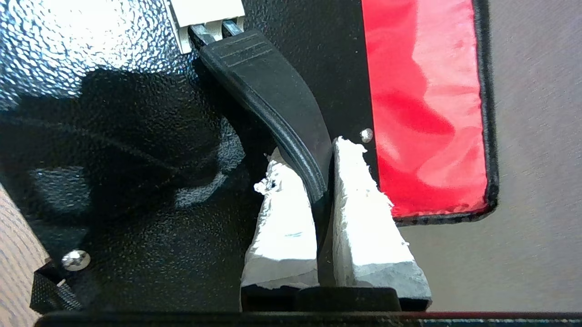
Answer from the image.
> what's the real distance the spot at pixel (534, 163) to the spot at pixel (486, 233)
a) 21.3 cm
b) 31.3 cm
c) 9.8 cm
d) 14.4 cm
c) 9.8 cm
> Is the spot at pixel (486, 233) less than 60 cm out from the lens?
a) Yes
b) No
a) Yes
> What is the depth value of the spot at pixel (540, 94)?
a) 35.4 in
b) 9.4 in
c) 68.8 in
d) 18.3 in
b) 9.4 in
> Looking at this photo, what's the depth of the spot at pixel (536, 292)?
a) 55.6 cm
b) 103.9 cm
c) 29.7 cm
c) 29.7 cm
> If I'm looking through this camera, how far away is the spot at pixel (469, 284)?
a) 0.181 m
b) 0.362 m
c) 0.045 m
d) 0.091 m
b) 0.362 m
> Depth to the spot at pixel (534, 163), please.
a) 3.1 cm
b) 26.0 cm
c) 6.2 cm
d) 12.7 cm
b) 26.0 cm
